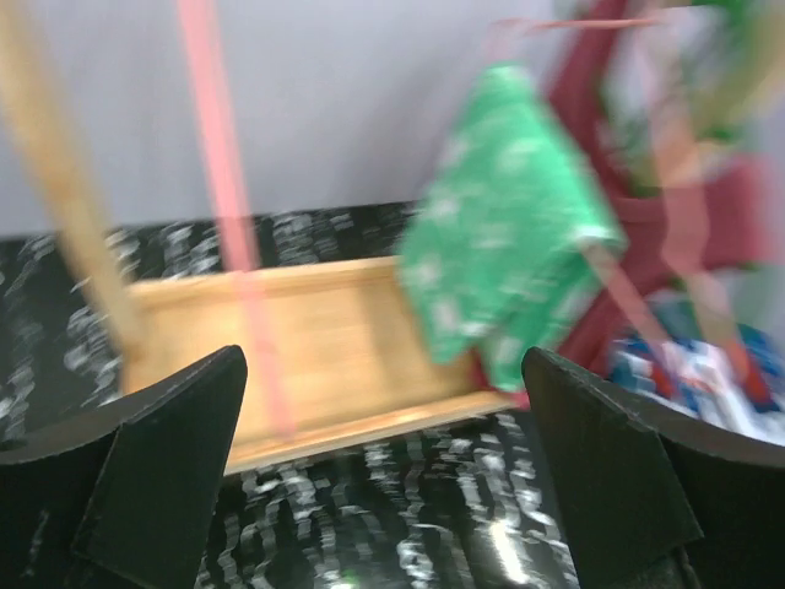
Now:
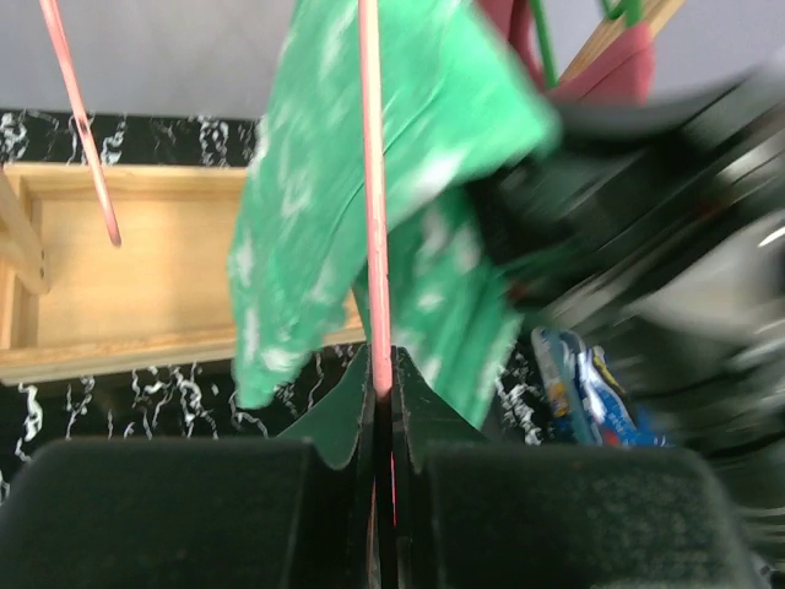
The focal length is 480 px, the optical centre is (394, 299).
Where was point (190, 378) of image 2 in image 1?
[298, 474]
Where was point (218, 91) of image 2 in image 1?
[295, 190]
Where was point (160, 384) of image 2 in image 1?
[269, 484]
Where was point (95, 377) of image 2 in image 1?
hidden
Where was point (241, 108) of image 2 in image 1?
[311, 199]
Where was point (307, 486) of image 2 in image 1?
on the gripper
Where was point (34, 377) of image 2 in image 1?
hidden
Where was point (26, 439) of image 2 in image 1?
hidden
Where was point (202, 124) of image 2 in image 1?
[275, 220]
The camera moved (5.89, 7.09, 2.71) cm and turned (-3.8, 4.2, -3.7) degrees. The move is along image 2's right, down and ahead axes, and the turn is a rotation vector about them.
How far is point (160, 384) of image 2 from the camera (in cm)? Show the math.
Same point in image 1: (269, 484)
Lens distortion: small
Without the rotation = (269, 484) rotated by (3.8, -4.2, 3.7) degrees = (223, 443)
Shift in x = 223 − 160 = 63 px
Pixels from centre = 223 − 394 = -171 px
Depth = (focal length × move right − pixels from centre × move ahead) ÷ shift = (480 × 5.89 − (-171) × 2.71) ÷ 63 = (2827.2 − (-463.41)) ÷ 63 = 3290.61 ÷ 63 = 52.2 cm
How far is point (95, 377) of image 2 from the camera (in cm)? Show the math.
Same point in image 1: hidden, so can't triangulate
Depth ≈ 49.3 cm
